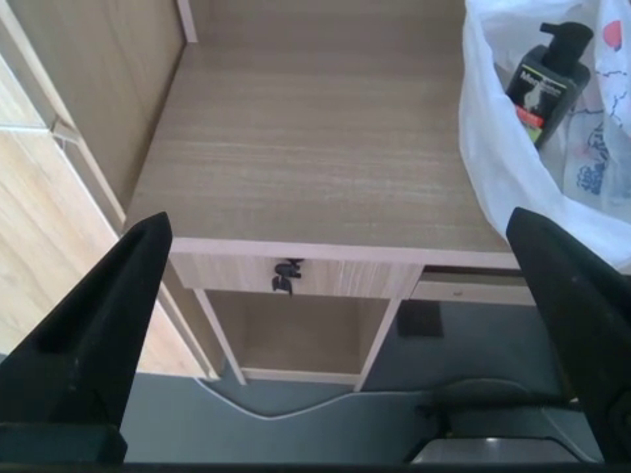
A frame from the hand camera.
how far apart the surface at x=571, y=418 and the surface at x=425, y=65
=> My estimate is 91.6 centimeters.
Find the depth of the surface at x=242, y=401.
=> The camera is 102.6 centimeters from the surface at x=242, y=401.
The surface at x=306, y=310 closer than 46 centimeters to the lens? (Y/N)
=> N
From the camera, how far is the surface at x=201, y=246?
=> Its depth is about 43.7 centimeters.
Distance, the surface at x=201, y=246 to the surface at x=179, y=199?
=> I get 6.0 centimeters.
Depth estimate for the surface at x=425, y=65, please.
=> I'd say 60.4 centimeters.
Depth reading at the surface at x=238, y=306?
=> Roughly 90.6 centimeters from the viewpoint.
